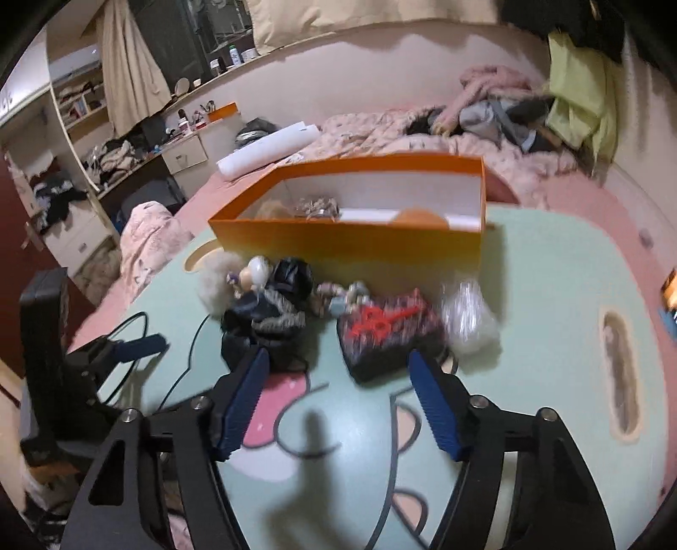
Input: Find the distance between the packet at (390, 334) and the camera.
A: 57.2 centimeters
B: 13.1 centimeters
C: 27.4 centimeters
Output: B
Input: Work out whether the surface at (201, 175) or the surface at (492, 304) is the more distant one.
A: the surface at (492, 304)
B: the surface at (201, 175)
Output: B
Input: What depth does the camera see the surface at (404, 312) at?
A: 5.5 centimeters
B: 8.7 centimeters
C: 21.9 centimeters
D: 13.8 centimeters
Output: D
